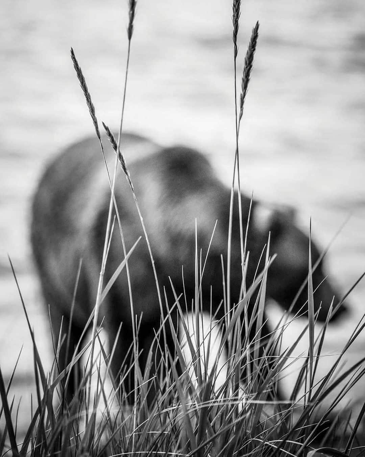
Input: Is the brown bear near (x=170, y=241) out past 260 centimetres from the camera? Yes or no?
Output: Yes
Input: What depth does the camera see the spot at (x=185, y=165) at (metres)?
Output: Approximately 3.974 metres
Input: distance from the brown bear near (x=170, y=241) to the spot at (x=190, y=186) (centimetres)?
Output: Approximately 38.0 centimetres
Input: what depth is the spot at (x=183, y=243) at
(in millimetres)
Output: Approximately 3584 millimetres
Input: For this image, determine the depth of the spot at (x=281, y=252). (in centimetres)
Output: Approximately 353.0 centimetres
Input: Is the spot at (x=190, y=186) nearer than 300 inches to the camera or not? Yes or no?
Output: Yes
